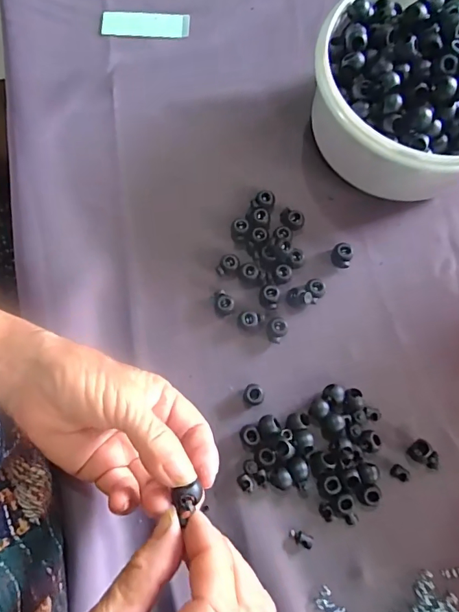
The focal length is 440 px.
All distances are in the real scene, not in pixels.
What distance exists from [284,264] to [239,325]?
0.059m

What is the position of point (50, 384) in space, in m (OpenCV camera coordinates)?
(-0.095, 0.042, 0.228)

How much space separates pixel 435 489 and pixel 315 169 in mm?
260

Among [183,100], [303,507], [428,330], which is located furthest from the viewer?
[183,100]

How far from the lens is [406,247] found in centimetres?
35.3

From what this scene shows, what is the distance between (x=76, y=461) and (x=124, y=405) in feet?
0.177

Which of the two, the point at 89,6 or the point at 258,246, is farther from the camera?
the point at 89,6

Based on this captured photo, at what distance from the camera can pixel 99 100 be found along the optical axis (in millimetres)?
377

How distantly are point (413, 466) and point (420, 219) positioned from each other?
19.1 centimetres

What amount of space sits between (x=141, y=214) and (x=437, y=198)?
0.792ft

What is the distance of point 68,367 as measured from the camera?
229 mm

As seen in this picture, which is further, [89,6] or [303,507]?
[89,6]

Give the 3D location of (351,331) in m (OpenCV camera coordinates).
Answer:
(0.094, 0.020, 0.340)

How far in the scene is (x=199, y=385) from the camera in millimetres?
324

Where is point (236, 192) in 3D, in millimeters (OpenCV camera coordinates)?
(6, -94, 362)

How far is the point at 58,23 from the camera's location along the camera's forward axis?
1.295ft

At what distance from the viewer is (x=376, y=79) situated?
0.303 metres

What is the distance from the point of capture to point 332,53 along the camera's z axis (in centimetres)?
31.8

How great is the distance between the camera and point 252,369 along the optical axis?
1.079ft

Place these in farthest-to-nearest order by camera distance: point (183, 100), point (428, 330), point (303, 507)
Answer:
point (183, 100), point (428, 330), point (303, 507)

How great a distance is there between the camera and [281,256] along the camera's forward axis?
0.337 m

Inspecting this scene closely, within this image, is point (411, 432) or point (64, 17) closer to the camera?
point (411, 432)
